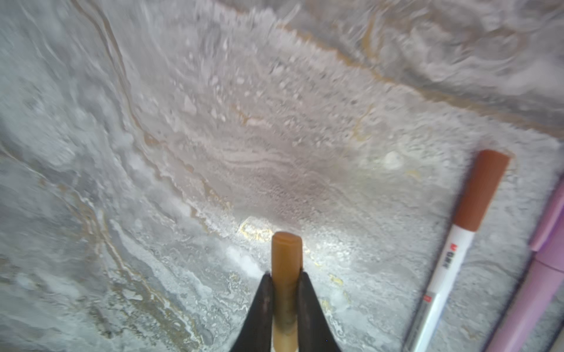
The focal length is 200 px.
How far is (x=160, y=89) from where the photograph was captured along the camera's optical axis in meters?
0.119

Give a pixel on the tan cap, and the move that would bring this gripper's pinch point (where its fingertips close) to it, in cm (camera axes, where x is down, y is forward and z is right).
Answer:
[286,259], offset (-1.6, -1.2, 0.2)

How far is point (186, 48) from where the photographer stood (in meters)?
0.113

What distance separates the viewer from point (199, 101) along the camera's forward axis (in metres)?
0.119

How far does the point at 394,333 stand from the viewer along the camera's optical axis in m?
0.140

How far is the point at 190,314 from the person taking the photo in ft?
0.495

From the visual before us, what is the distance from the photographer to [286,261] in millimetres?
82

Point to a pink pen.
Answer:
[542,274]

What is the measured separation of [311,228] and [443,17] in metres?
0.128

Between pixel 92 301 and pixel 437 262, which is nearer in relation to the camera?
pixel 437 262

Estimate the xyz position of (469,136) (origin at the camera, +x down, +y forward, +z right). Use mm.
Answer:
(-18, 110, 103)

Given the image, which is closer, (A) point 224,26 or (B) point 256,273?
(A) point 224,26

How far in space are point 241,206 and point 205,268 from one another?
0.174 feet

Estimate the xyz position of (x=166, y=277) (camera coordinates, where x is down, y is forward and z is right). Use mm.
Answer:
(73, 146, -87)

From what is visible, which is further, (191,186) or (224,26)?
(191,186)

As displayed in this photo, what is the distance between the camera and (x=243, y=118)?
119 millimetres

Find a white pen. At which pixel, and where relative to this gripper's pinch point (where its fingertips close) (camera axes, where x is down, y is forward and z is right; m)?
[457,243], offset (-0.012, 0.019, 0.101)

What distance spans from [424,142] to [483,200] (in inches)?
1.68

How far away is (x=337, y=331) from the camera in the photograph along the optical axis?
143mm

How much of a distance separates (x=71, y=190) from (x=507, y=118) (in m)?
0.275
